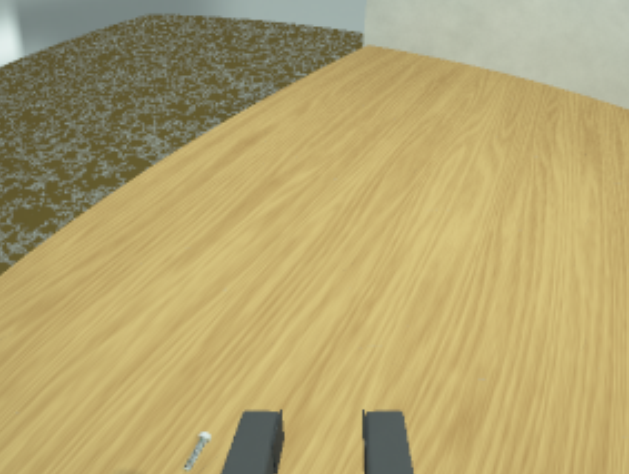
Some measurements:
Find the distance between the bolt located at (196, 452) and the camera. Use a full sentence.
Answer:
From the lens, the bolt located at (196, 452) is about 232 mm away.
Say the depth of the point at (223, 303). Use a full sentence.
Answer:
By my estimate, the point at (223, 303) is 330 mm from the camera.
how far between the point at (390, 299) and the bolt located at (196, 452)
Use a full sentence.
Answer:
Measured point to point, the point at (390, 299) and the bolt located at (196, 452) are 168 mm apart.
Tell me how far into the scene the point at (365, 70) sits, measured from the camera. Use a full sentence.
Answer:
The depth of the point at (365, 70) is 782 mm.
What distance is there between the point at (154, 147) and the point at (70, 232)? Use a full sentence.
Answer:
The direct distance between the point at (154, 147) and the point at (70, 232) works out to 2084 mm.
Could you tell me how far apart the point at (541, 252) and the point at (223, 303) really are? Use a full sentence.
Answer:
The distance from the point at (541, 252) to the point at (223, 303) is 259 mm.
